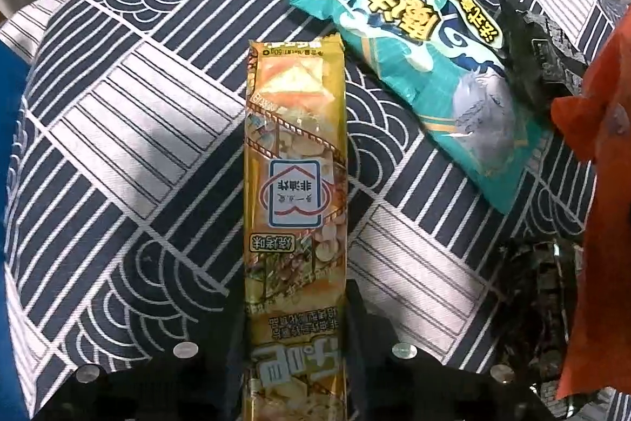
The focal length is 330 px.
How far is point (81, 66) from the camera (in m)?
0.141
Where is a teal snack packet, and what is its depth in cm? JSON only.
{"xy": [428, 39], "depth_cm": 13.9}
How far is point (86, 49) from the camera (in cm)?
14.3
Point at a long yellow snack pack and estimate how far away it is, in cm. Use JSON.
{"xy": [295, 175], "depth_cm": 10.6}
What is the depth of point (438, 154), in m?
0.155
